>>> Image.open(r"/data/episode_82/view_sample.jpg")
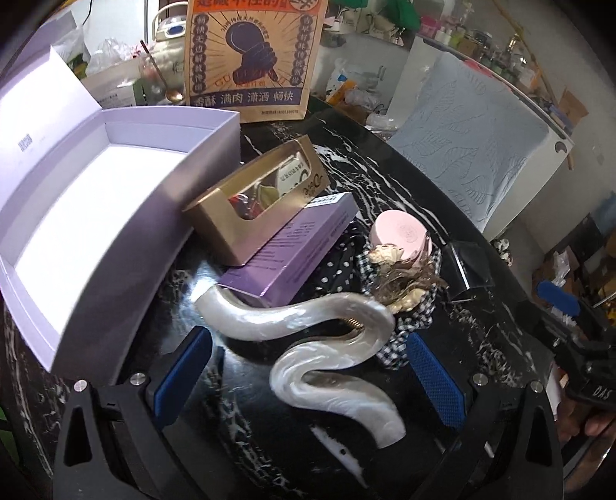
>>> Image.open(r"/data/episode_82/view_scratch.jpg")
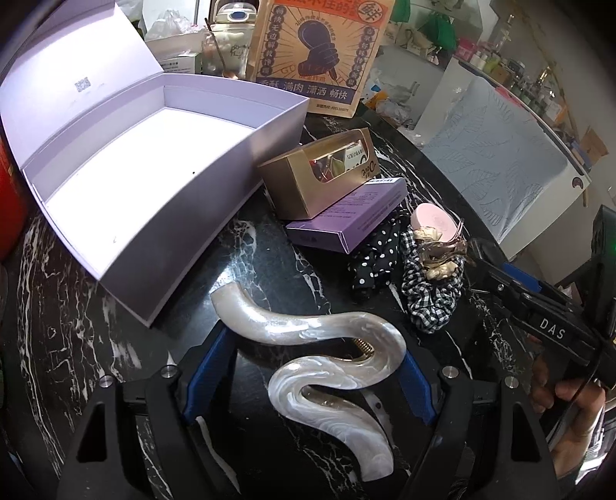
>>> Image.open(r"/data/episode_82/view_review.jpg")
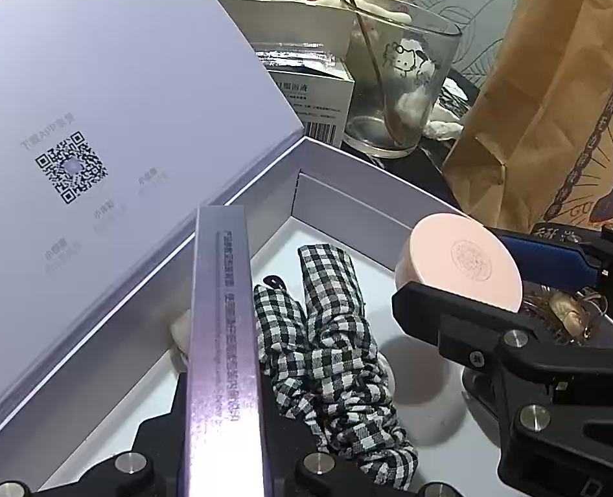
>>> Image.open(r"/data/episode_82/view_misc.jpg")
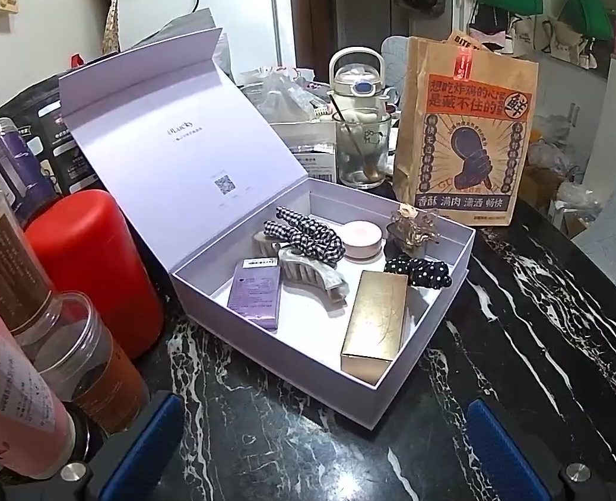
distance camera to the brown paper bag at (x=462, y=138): 0.388 meters
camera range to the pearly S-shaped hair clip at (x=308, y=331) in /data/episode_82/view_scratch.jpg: 0.095 meters
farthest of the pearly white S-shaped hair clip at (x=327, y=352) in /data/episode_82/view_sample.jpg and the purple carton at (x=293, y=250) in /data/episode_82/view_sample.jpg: The purple carton
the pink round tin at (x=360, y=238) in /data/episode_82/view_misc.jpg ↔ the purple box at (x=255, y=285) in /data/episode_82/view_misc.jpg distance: 0.129 meters
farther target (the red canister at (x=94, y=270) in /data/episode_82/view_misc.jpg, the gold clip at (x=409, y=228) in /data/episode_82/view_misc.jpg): The gold clip
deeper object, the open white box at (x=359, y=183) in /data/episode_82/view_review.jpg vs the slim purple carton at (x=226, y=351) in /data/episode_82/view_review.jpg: The open white box
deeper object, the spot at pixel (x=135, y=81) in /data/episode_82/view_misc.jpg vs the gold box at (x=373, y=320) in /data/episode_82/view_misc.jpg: The spot at pixel (x=135, y=81) in /data/episode_82/view_misc.jpg
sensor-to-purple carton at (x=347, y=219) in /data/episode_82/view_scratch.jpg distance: 0.135 meters
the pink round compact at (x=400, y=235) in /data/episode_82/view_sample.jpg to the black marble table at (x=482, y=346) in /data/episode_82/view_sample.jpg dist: 0.123 meters
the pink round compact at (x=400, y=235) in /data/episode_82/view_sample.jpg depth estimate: 0.167 meters
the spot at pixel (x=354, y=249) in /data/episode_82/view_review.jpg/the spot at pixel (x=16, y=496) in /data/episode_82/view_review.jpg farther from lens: The spot at pixel (x=354, y=249) in /data/episode_82/view_review.jpg
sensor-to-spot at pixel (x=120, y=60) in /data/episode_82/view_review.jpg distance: 0.124 meters
